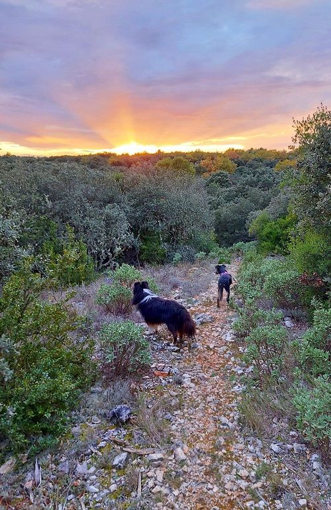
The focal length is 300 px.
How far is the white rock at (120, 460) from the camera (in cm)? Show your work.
Endpoints: (113, 460), (126, 460)
True size ≈ 12.6 cm
Size in the image = 126 − 113 = 13 px
Depth = focal length × true size ÷ size in the image = 300 × 12.6 ÷ 13 = 290.8 cm
